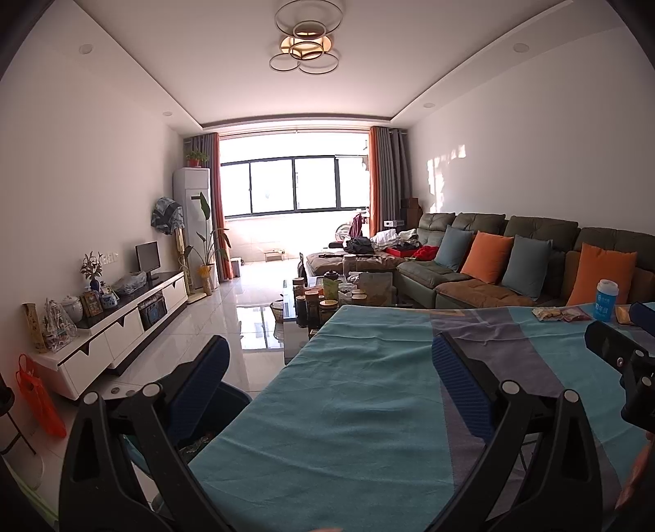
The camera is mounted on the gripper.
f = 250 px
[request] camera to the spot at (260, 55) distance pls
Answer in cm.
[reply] ~155.7 cm
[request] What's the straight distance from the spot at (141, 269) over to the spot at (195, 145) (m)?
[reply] ~2.245 m
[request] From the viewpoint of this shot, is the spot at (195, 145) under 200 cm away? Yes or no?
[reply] No
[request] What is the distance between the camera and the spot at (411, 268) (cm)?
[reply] ~222.9 cm
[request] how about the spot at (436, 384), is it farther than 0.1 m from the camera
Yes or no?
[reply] Yes
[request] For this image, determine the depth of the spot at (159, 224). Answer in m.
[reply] ~2.465 m
